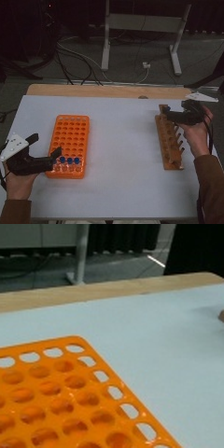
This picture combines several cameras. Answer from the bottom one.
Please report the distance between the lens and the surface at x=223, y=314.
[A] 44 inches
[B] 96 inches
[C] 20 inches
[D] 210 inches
C
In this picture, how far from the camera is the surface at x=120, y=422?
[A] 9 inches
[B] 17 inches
A
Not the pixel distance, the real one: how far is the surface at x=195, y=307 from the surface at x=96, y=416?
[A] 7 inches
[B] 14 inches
B
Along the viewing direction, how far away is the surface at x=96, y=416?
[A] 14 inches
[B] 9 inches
B
